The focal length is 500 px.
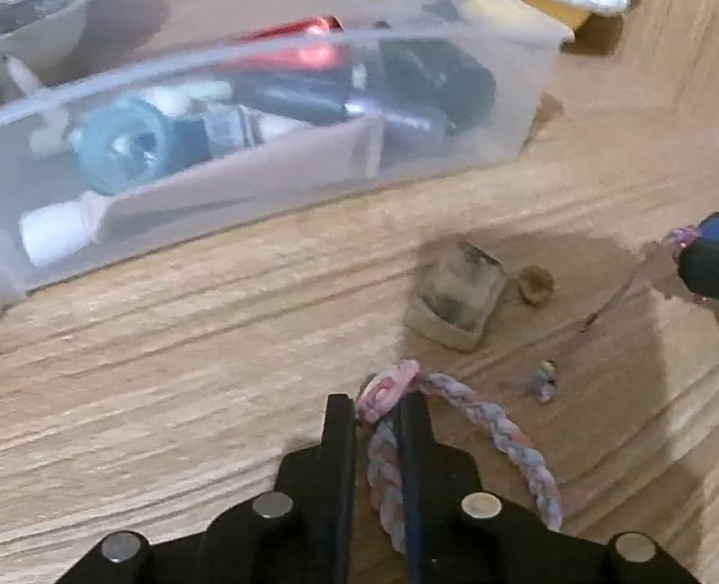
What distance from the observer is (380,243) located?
0.192m

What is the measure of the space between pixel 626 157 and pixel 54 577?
33.0cm

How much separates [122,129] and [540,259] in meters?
0.163

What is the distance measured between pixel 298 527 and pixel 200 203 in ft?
0.418

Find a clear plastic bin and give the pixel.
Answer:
[217,4]

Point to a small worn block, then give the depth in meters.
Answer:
(456, 295), 0.163 meters

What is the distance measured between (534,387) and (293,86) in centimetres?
12.6

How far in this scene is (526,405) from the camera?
0.149 m

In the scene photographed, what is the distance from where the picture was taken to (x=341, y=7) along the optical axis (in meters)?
0.289

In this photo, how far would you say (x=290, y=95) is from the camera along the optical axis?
0.506 ft

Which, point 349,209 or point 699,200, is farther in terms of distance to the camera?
point 699,200

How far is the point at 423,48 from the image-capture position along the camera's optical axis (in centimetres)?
16.0

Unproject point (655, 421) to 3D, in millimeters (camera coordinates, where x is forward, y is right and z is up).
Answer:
(146, 102, -46)

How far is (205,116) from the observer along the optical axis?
0.476 feet

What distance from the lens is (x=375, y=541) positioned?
0.391ft

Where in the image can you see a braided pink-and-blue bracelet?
(501, 433)

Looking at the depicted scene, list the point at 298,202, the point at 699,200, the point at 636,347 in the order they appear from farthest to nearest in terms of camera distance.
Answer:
1. the point at 699,200
2. the point at 298,202
3. the point at 636,347

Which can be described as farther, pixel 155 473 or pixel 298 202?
pixel 298 202

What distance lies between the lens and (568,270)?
191 millimetres

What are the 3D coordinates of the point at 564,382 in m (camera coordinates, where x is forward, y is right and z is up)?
(0.156, 0.069, -0.031)
